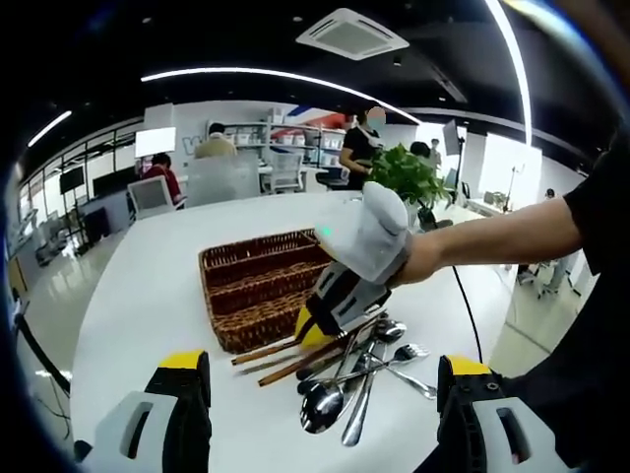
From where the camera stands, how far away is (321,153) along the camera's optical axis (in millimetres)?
4263

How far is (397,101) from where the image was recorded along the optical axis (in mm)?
3980

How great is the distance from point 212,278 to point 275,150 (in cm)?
426.7

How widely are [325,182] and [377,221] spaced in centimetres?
208.4

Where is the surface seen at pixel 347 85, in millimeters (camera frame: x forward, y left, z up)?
(3377, -473, 3613)

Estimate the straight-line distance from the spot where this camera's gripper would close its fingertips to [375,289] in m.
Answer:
0.096

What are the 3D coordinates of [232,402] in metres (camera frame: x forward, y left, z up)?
(0.178, 0.109, -0.174)

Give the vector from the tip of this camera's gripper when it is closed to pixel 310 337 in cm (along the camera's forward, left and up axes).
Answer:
(11.3, 1.6, -5.2)

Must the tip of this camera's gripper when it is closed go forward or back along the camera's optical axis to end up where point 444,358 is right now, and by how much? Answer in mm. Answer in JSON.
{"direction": "back", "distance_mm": 36}

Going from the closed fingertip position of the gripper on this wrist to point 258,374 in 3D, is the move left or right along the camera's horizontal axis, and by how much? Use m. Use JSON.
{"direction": "left", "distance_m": 0.083}

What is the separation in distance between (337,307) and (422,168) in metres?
0.653

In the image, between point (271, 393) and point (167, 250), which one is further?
point (167, 250)

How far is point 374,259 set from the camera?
0.562 feet

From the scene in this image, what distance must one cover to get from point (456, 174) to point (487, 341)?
6.961 ft

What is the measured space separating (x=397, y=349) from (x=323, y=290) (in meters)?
0.154

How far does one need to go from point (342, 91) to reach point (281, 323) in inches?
205.48

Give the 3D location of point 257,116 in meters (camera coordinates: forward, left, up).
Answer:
(3.556, 1.460, 2.903)

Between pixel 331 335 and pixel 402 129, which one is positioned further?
pixel 402 129

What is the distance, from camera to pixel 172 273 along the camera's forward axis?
385 millimetres

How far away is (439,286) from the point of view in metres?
0.438

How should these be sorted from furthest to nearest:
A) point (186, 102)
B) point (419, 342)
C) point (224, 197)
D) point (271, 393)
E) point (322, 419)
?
point (186, 102), point (224, 197), point (419, 342), point (271, 393), point (322, 419)

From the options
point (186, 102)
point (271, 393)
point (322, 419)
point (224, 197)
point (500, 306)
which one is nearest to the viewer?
point (322, 419)

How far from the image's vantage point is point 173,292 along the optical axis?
33.1 centimetres

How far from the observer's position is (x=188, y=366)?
70 millimetres

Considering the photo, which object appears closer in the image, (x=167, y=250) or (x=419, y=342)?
(x=419, y=342)

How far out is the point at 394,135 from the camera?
5.116m

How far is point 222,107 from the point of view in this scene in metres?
3.124
